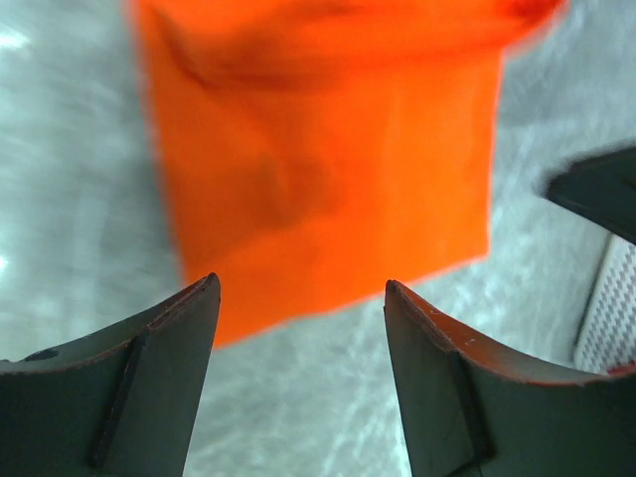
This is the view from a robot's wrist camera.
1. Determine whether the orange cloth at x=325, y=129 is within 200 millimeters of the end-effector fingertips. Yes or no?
yes
